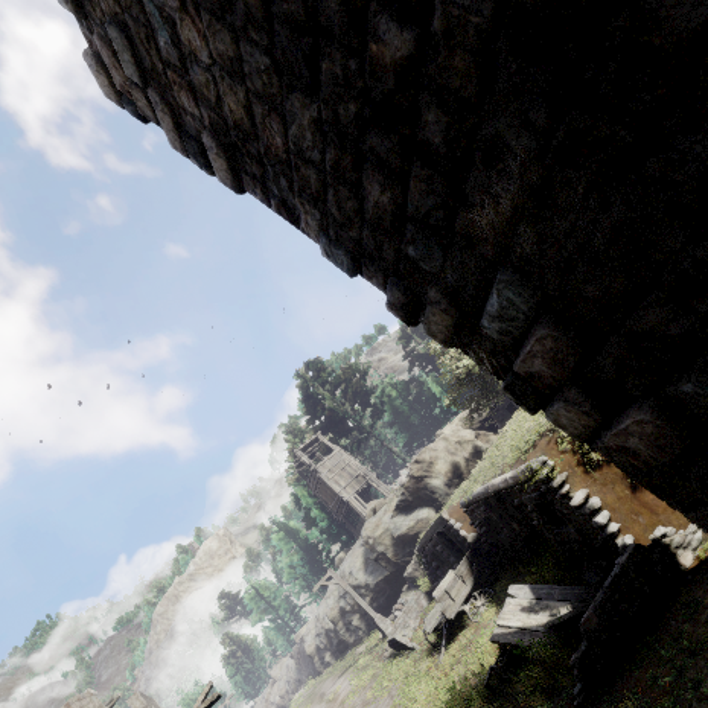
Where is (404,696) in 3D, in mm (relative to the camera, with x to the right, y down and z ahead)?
(1656, 11162, 14908)

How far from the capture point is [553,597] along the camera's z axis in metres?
10.4

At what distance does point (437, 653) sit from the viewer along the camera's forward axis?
15914mm

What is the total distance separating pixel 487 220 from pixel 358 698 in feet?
74.4

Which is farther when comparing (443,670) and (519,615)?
(443,670)

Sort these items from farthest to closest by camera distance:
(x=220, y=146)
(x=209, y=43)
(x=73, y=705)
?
(x=73, y=705) → (x=220, y=146) → (x=209, y=43)

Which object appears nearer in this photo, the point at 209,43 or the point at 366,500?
the point at 209,43

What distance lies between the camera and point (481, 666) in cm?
1218

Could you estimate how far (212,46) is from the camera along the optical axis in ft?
13.3

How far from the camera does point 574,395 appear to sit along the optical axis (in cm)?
345

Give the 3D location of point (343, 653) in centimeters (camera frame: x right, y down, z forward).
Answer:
(-75, 2310, 3565)

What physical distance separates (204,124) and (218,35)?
1.17 metres

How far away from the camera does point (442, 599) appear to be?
15.4 meters

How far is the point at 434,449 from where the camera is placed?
2916cm

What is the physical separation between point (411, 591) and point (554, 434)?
69.2 feet

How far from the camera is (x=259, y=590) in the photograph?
61.9 metres

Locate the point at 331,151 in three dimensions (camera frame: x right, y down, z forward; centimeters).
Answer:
(-16, -150, 381)

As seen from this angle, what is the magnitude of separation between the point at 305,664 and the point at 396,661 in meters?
33.5

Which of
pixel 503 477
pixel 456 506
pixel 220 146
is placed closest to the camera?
pixel 220 146

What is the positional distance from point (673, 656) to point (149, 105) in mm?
10077

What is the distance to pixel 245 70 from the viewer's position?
3936 millimetres

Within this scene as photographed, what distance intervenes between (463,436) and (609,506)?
2178 cm

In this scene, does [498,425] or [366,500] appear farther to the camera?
[366,500]
